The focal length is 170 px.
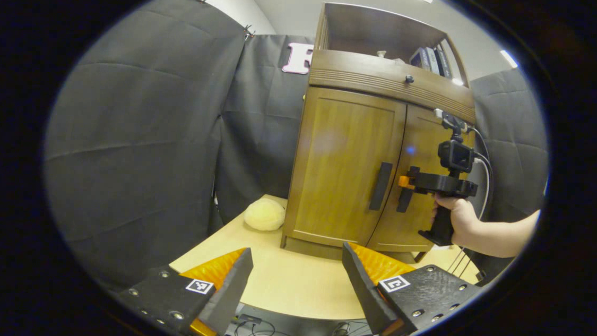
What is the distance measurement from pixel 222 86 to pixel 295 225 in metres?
0.972

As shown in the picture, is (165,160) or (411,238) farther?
(165,160)

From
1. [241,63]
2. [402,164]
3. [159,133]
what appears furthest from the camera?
[241,63]

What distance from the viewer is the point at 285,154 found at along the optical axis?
0.996 m

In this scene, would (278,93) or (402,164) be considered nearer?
(402,164)

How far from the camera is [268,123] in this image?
97.9cm

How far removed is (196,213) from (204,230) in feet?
0.544

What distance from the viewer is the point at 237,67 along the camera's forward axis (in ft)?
3.030

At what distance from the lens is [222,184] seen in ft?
3.499

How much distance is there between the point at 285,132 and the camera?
3.204 ft

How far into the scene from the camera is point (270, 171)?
3.380 ft

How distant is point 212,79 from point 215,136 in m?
0.398

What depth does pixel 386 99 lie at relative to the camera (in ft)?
1.264

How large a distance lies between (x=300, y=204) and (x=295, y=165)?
0.442 feet

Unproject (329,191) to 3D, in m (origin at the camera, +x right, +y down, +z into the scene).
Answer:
(0.086, 0.074, 0.466)

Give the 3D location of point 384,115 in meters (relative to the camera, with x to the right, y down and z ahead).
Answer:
(0.232, -0.157, 0.391)

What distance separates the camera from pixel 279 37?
0.896 m

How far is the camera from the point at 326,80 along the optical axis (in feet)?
1.361

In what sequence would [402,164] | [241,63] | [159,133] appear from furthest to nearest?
[241,63], [159,133], [402,164]

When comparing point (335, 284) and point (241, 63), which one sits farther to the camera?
point (241, 63)

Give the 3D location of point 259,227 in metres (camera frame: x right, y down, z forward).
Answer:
(-0.163, 0.285, 0.660)

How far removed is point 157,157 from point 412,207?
3.333 feet

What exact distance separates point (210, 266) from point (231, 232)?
60.8 centimetres
